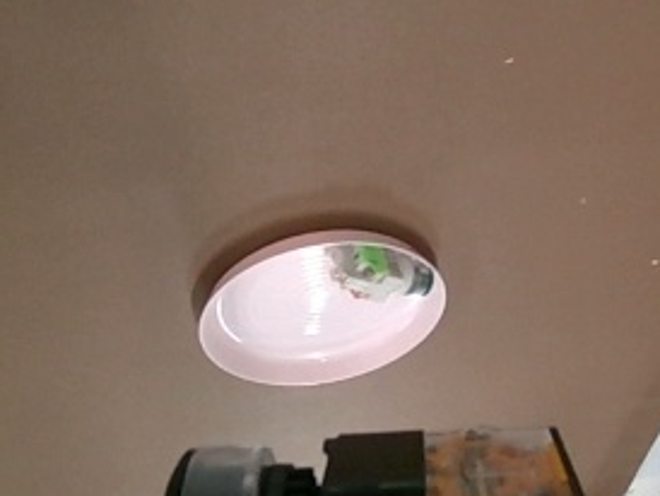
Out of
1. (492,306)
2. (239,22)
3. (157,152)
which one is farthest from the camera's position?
(492,306)

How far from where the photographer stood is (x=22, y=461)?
830 mm

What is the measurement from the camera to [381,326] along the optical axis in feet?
2.44

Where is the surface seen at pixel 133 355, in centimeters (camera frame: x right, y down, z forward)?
(-14.2, 7.9, 73.3)

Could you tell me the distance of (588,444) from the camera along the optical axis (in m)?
1.03

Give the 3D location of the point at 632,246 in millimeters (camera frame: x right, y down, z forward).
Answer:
(245, -1, 732)

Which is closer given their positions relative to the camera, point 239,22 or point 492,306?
point 239,22

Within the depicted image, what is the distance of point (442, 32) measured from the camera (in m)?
0.53

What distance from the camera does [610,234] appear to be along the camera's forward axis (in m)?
0.71

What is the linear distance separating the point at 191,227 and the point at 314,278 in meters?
0.10

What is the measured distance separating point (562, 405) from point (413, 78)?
1.657 feet

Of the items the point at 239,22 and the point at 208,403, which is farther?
the point at 208,403

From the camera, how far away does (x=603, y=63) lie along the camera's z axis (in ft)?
1.85

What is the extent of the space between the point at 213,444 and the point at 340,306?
22.5cm

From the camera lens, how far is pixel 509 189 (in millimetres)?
647

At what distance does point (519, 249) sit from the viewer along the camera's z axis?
70.6 cm

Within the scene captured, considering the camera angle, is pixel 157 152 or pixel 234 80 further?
pixel 157 152

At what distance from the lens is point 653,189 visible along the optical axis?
2.213ft

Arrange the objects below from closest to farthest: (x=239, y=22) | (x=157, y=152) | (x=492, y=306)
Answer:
(x=239, y=22), (x=157, y=152), (x=492, y=306)

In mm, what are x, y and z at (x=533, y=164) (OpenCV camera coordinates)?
(140, -57, 630)

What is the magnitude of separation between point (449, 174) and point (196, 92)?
180mm

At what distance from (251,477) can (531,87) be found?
45.7cm

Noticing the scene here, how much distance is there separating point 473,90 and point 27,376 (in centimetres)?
39.5
